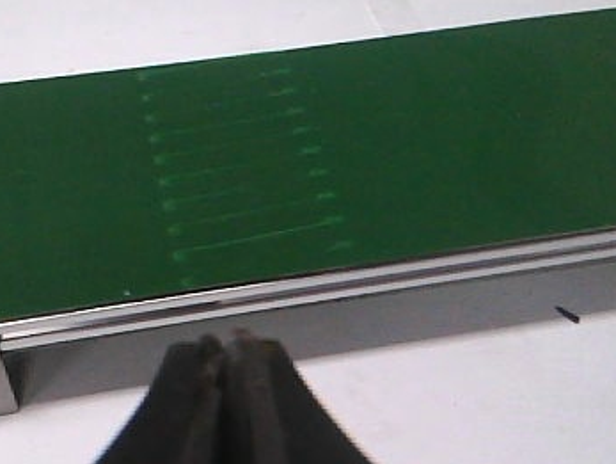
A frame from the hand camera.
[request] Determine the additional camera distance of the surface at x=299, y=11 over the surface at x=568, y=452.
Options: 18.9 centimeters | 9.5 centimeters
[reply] 18.9 centimeters
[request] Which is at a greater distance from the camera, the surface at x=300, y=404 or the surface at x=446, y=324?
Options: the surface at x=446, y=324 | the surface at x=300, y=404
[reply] the surface at x=446, y=324
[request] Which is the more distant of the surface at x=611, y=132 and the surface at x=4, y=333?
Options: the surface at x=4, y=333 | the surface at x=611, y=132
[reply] the surface at x=611, y=132
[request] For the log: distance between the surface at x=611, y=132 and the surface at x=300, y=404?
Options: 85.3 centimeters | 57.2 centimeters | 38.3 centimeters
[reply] 38.3 centimeters
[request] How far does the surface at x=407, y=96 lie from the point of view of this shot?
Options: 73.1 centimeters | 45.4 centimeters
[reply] 45.4 centimeters
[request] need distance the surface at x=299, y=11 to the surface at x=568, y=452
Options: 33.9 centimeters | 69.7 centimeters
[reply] 33.9 centimeters
